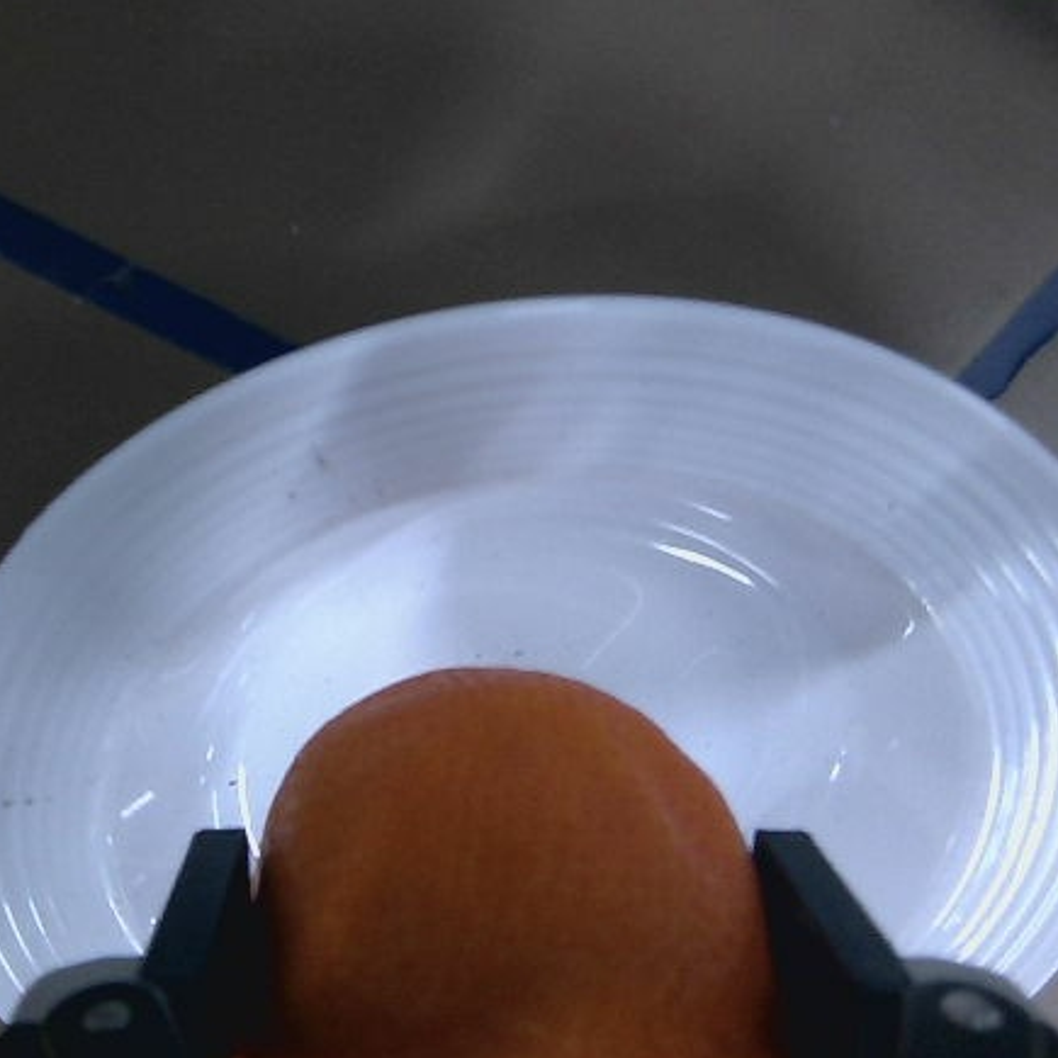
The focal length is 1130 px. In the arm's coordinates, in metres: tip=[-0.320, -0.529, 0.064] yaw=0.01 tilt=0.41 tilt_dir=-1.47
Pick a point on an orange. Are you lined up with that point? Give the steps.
Orange: at (507, 874)
Going straight down, the gripper lands at: (460, 626)
Offset right in the image ≈ -0.003 m
Offset up in the image ≈ 0.029 m, after correcting for the viewing angle (in raw pixels, the point is below the landing spot)
Image right, in the arm's axes = (cos(yaw), sin(yaw)) = (cos(0.01), sin(0.01)) = (1.000, 0.010)
Image up, in the arm's axes = (-sin(yaw), cos(yaw)) = (-0.010, 1.000)
Move = offset right × image right + offset up × image up = -0.003 × (1.000, 0.010) + 0.029 × (-0.010, 1.000) = (-0.003, 0.029) m
New position = tip + move = (-0.320, -0.529) + (-0.003, 0.029) = (-0.323, -0.500) m
Distance to move = √((-0.003)² + 0.029²) = 0.029 m
Lined up (within 0.02 m)? 0.029 ≥ 0.02, so no
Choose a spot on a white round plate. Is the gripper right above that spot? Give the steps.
White round plate: at (745, 521)
Going straight down, the gripper lands at: (460, 626)
Offset right in the image ≈ 0.047 m
Offset up in the image ≈ 0.029 m
Image right, in the arm's axes = (cos(yaw), sin(yaw)) = (cos(0.01), sin(0.01)) = (1.000, 0.010)
Image up, in the arm's axes = (-sin(yaw), cos(yaw)) = (-0.010, 1.000)
Move = offset right × image right + offset up × image up = 0.047 × (1.000, 0.010) + 0.029 × (-0.010, 1.000) = (0.047, 0.029) m
New position = tip + move = (-0.320, -0.529) + (0.047, 0.029) = (-0.273, -0.500) m
Distance to move = √(0.047² + 0.029²) = 0.055 m
Lined up (within 0.02 m)? 0.055 ≥ 0.02, so no
